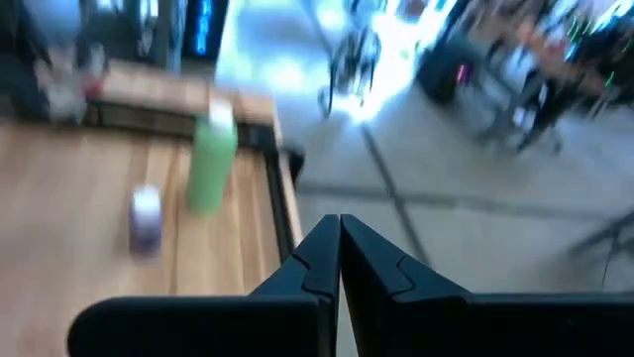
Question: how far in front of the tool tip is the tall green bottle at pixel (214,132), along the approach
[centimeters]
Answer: I'd say 26.9 cm.

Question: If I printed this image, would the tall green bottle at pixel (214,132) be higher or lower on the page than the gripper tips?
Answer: In the image, the tall green bottle at pixel (214,132) appears higher than the gripper tips.

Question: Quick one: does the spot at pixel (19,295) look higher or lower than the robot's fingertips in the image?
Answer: In the image, the spot at pixel (19,295) appears lower than the robot's fingertips.

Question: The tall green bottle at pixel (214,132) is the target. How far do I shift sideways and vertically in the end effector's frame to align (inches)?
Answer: Go 5.0 in to the left and 1.1 in down.

